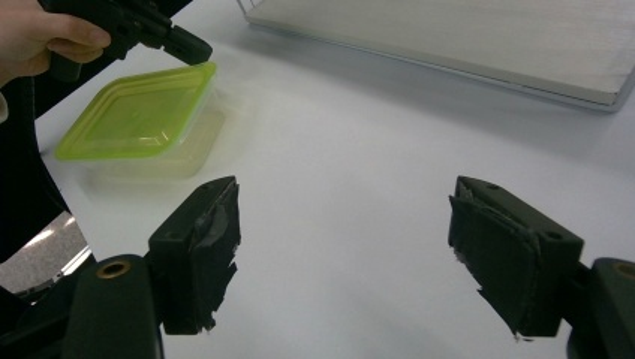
I'd like the distance from the camera to the spot at pixel <328, 223>. about 0.225 m
Report the point-to-point distance between the spot at pixel <44, 210> and the spot at pixel <613, 246>. about 1.537 m
How far off is the spot at pixel <568, 319> from whoever took this picture? about 0.068 m
Find the depth of the spot at pixel <384, 57>. about 0.304 m
What depth does the camera see the spot at pixel <44, 210> at? about 1.182 m
How far back from the spot at pixel <613, 246> is the spot at pixel <312, 36> along the optical axis? about 0.191 m
